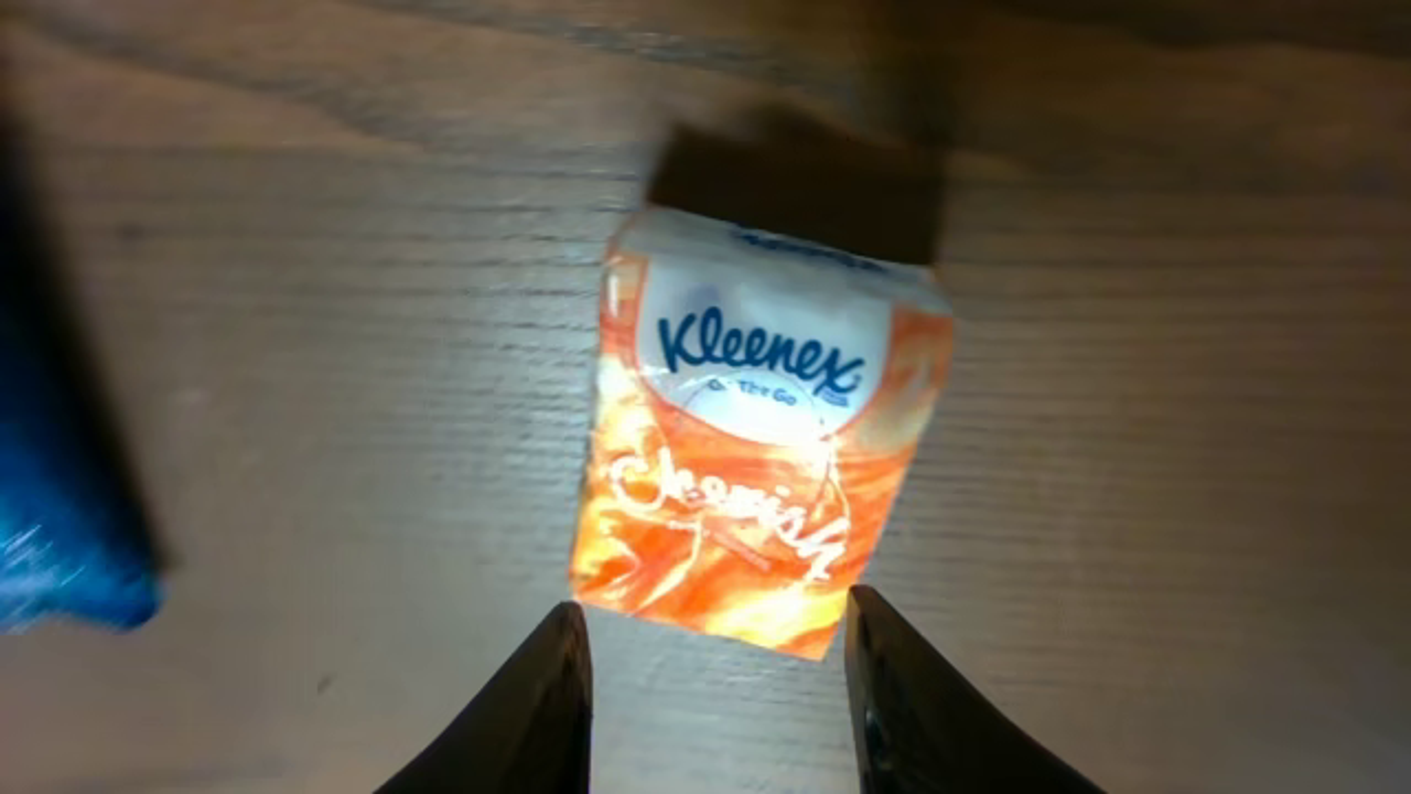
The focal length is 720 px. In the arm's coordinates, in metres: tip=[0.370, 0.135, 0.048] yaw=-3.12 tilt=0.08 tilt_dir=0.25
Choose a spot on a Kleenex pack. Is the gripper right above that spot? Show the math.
Kleenex pack: pixel (759, 431)
Spot straight below the gripper: (712, 535)
Error right in the image ~ 0.007 m
Error up in the image ~ 0.020 m
Image right, in the arm's axes = (cos(yaw), sin(yaw)) = (cos(-3.12), sin(-3.12)) = (-1.000, -0.022)
Image up, in the arm's axes = (-sin(yaw), cos(yaw)) = (0.022, -1.000)
Move = error right * image right + error up * image up = 0.007 * (-1.000, -0.022) + 0.020 * (0.022, -1.000) = (-0.007, -0.020) m
Goal = tip + move = (0.370, 0.135) + (-0.007, -0.020) = (0.363, 0.115) m
Length of the move = sqrt((-0.007)**2 + (-0.020)**2) = 0.021 m
Lined up (within 0.02 m)? 0.021 >= 0.02, so no
